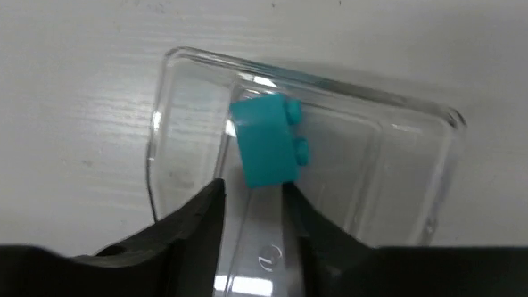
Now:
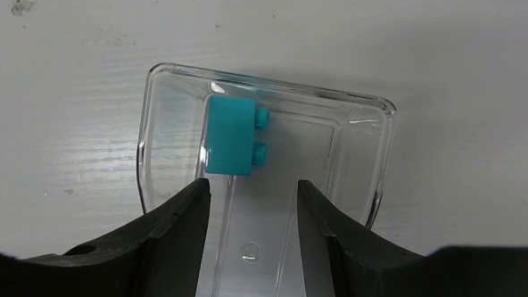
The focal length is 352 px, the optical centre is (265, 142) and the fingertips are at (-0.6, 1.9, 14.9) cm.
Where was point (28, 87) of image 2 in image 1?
[56, 46]
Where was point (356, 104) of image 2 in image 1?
[411, 110]
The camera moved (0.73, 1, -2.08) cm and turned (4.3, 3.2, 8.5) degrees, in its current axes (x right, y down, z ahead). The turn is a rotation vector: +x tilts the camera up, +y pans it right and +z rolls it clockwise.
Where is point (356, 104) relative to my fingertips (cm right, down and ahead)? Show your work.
Same point in image 1: (411, 110)
Lens distortion: small
Corrected for the turn = (411, 110) rotated by (-4.3, -3.2, -8.5) degrees = (384, 118)
Disparity in x = 384 - 356 = 28 px
Pixels from centre = 384 - 265 = 119 px
Depth = (focal length × move right - pixels from centre × move ahead) / disparity = (352 × 0.73 - 119 × (-2.08)) / 28 = (256.96 - (-247.52)) / 28 = 504.48 / 28 = 18.0 cm
Right of the camera = (x - centre x) × depth / focal length = (356 - 265) × 18.0 / 352 = 4.7 cm
Down from the camera = (y - centre y) × depth / focal length = (104 - 142) × 18.0 / 352 = -1.9 cm
From the fingertips = (right, down, depth) - fingertips = (4.7, -1.9, 18.0) - (-0.6, 1.9, 14.9) = (5.3, -3.8, 3.1) cm
Would closing now pinch that exact spot? no
